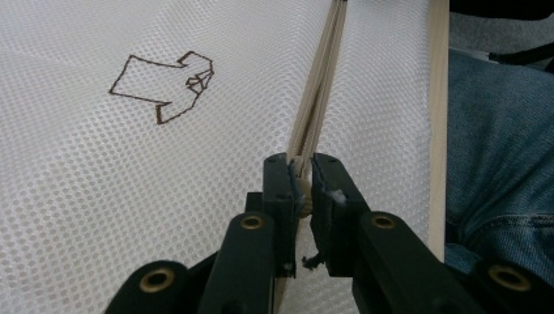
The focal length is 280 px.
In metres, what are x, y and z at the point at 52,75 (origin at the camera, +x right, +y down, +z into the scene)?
(-0.152, -0.056, 0.192)

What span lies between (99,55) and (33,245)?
0.472 feet

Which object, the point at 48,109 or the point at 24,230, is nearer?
the point at 24,230

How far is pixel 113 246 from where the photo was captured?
0.12 metres

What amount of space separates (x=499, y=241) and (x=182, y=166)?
0.23 m

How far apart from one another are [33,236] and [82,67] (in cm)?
13.0

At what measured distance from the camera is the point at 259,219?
7.1cm

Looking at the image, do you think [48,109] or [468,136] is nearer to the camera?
[48,109]

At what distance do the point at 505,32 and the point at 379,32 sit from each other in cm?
129.1

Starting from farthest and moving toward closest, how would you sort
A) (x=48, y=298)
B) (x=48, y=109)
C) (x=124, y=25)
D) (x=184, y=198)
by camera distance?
(x=124, y=25) → (x=48, y=109) → (x=184, y=198) → (x=48, y=298)

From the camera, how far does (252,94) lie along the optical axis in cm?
17.8

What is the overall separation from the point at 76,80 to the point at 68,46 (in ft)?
0.13

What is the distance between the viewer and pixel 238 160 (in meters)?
0.15

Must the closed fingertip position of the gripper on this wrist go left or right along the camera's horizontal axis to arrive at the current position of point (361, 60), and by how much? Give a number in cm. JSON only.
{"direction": "right", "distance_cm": 5.0}

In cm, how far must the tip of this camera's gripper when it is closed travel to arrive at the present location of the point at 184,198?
6.2

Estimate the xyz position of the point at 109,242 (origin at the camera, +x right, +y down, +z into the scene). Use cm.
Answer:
(-7.2, 3.7, 12.2)

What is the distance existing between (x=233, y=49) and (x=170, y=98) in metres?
0.07

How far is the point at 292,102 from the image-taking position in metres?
0.17

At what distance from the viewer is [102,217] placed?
13.0 cm

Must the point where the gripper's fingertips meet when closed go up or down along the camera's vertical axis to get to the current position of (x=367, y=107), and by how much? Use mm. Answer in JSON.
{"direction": "up", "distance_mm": 38}

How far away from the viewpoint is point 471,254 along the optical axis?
0.739 feet

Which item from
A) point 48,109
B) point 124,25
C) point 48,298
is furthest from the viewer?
point 124,25

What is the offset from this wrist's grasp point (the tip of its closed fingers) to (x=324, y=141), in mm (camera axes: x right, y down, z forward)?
(17, -15, 48)

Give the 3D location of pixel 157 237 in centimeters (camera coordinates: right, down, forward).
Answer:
(-5.2, 3.5, 12.3)

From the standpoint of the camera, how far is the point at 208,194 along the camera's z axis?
138 millimetres

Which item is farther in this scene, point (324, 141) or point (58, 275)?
point (324, 141)

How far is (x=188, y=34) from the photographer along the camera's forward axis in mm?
219
